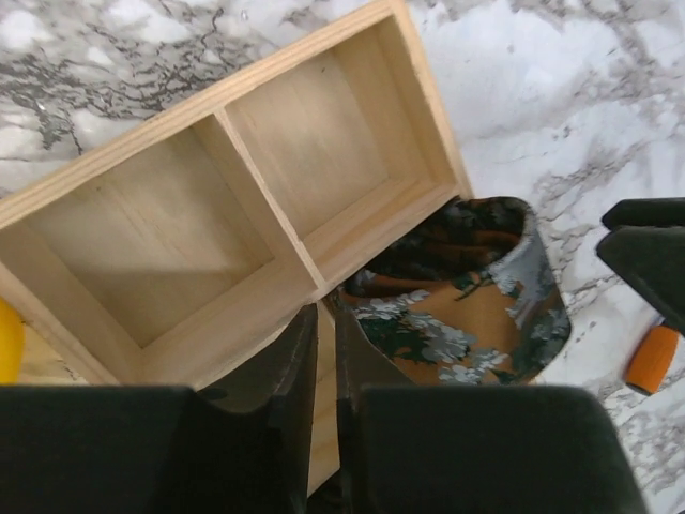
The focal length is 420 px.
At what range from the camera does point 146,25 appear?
160mm

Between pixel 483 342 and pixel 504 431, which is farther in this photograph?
pixel 483 342

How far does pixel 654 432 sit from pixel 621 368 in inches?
5.30

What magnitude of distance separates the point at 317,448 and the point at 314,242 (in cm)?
9.5

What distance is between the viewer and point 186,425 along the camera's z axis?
0.132ft

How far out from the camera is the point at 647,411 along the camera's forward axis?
1.430 ft

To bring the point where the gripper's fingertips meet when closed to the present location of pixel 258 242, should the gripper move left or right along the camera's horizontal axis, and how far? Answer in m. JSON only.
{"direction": "left", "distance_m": 0.035}

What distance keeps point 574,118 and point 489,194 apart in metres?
0.09

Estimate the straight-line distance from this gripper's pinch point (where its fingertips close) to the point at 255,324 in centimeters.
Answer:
2.8

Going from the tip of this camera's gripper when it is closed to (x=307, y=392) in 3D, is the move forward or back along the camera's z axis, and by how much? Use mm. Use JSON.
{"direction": "back", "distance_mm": 28}

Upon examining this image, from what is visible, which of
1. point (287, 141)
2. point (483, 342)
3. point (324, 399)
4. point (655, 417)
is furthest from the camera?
point (655, 417)

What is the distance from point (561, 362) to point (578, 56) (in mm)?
229

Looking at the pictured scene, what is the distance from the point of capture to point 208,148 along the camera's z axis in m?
0.18

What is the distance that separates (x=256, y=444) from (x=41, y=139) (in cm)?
15.6

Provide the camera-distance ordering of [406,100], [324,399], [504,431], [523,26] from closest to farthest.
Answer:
[504,431]
[406,100]
[324,399]
[523,26]

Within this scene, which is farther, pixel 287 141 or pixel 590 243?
pixel 590 243

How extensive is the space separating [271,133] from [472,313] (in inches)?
4.65

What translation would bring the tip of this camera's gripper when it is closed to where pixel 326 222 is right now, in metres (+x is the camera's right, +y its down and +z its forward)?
(-0.003, -0.039, 0.061)

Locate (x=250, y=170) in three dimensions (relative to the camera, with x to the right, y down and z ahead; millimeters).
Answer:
(-32, -30, 140)

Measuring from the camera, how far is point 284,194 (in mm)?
200

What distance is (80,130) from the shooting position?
15.8cm

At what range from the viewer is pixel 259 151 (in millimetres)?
190

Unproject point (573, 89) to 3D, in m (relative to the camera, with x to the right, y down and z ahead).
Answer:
(0.151, -0.115, 0.276)

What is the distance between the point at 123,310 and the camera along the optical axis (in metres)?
0.18

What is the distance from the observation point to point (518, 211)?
15.3 cm

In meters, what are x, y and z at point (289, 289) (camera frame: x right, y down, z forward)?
(-0.022, 0.011, 0.167)

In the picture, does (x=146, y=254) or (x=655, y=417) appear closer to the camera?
(x=146, y=254)
